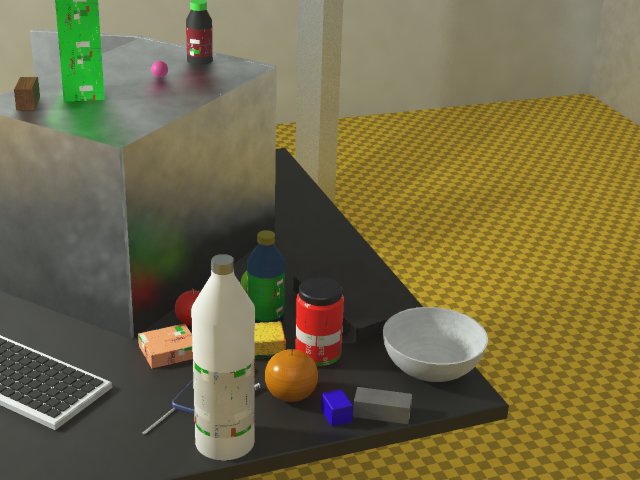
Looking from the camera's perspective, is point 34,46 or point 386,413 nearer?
point 386,413

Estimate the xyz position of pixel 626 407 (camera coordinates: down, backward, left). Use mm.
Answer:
(481, -3119, -880)

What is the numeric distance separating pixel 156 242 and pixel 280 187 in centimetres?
60.8

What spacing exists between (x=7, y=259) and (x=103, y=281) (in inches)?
8.69

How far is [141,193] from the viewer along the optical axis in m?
1.769

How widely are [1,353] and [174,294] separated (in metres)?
0.319

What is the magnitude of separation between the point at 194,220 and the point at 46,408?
44.8cm

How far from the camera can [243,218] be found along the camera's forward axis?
2.088 metres

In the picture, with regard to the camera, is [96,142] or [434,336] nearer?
[96,142]

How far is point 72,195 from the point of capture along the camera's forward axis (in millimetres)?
1787

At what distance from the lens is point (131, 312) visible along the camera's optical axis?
6.028ft

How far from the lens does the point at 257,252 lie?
1853mm

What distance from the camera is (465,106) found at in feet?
17.094

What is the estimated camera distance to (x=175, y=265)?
1.917m

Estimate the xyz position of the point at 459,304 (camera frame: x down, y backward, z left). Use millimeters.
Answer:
(213, -3594, -462)

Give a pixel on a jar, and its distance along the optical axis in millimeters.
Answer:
(320, 320), 1753 millimeters

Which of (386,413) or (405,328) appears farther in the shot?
(405,328)

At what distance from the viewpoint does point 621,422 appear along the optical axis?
3056 mm
